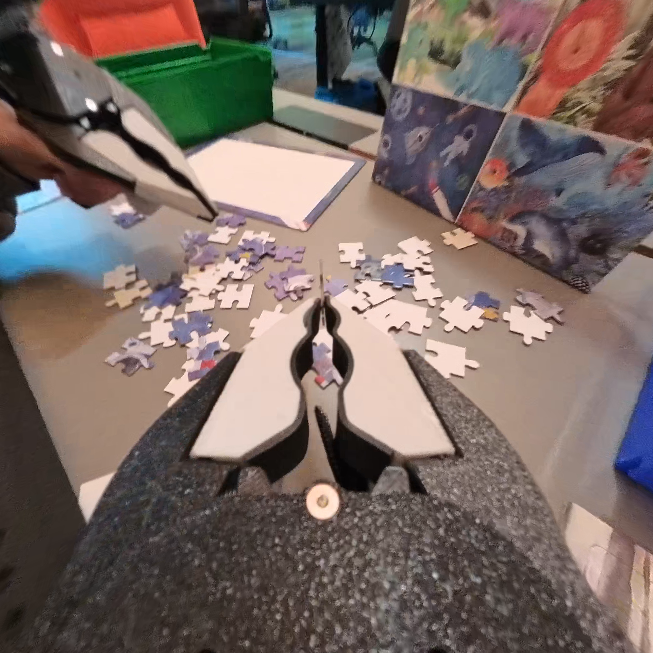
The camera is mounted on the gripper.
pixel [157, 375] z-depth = 0.22m.
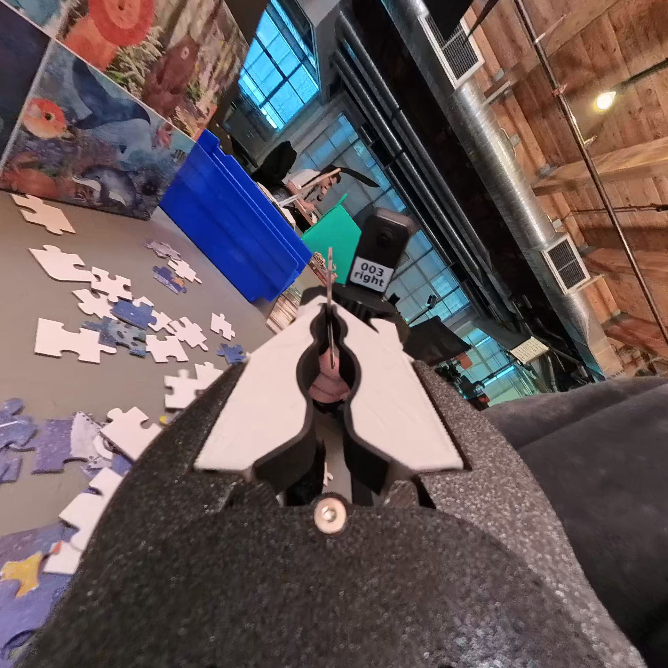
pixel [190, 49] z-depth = 0.25m.
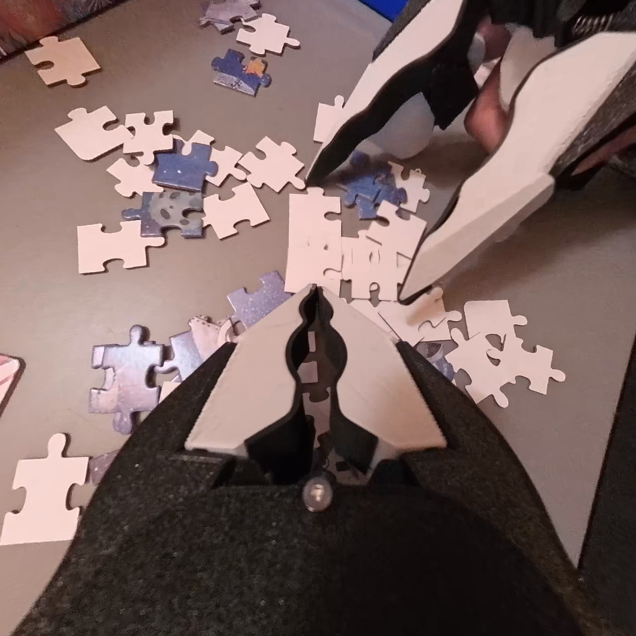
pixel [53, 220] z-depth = 0.15m.
